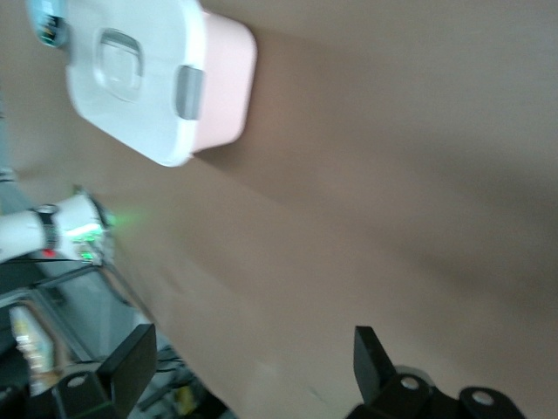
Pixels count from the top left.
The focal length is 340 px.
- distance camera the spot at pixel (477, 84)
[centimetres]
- Around 37.7 centimetres.
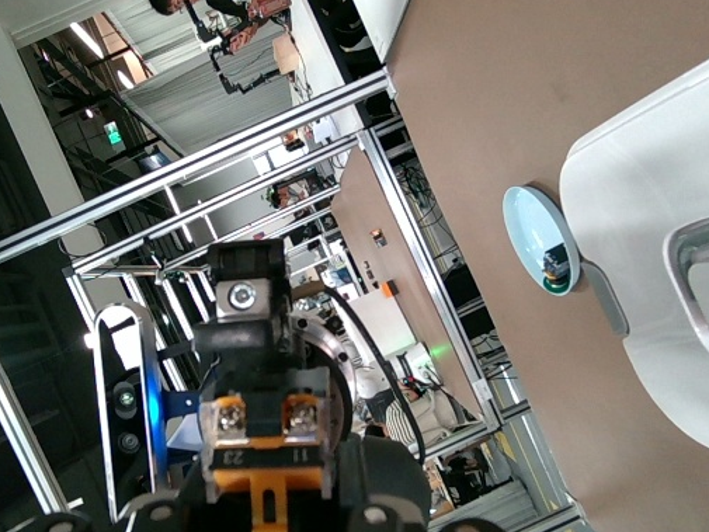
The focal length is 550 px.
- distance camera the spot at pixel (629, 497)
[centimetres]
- Around 99.8 centimetres.
